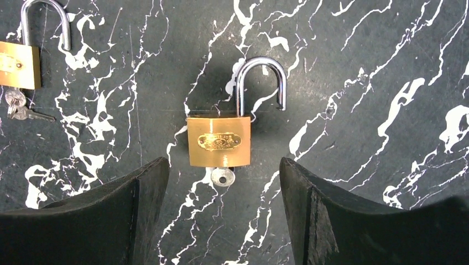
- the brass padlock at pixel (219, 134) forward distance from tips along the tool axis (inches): 1.3
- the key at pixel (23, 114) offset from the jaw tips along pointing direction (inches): 2.1
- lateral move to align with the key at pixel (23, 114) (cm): 16.1 left
